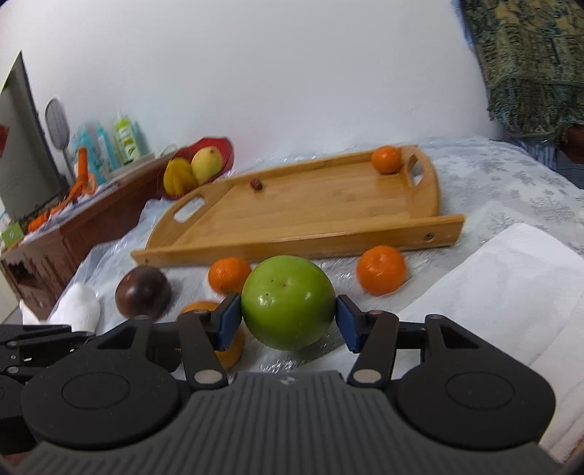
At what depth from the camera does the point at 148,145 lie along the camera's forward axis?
35.26 inches

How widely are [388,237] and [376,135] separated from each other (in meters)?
0.577

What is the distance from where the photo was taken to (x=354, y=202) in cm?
30.4

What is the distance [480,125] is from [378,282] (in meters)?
0.702

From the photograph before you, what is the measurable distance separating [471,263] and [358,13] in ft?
2.285

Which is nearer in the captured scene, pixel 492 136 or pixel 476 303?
pixel 476 303

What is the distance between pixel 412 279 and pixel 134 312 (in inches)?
9.76

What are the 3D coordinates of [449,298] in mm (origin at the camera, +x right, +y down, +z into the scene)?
(108, 44, 157)

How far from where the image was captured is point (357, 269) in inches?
7.61

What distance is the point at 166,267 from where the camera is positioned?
0.315 meters

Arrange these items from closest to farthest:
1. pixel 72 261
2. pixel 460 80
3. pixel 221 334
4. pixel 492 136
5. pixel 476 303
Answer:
1. pixel 221 334
2. pixel 476 303
3. pixel 72 261
4. pixel 460 80
5. pixel 492 136

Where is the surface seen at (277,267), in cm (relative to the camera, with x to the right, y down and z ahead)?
(-0.6, 1.7, 13.5)

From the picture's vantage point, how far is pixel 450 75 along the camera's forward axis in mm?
540

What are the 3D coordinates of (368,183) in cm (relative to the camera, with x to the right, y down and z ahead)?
(10.2, -6.5, 34.0)

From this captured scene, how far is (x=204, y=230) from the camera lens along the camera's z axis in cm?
36.6

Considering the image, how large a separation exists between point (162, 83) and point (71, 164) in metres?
0.533

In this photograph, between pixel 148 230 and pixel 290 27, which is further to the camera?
pixel 290 27

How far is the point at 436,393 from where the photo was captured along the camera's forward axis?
46 mm

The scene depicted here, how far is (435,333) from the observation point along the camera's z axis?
0.076 m

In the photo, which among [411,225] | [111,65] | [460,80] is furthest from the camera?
[111,65]

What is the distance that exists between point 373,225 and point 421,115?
593 mm

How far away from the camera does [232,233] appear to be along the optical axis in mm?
329

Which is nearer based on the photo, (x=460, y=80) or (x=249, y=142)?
(x=460, y=80)
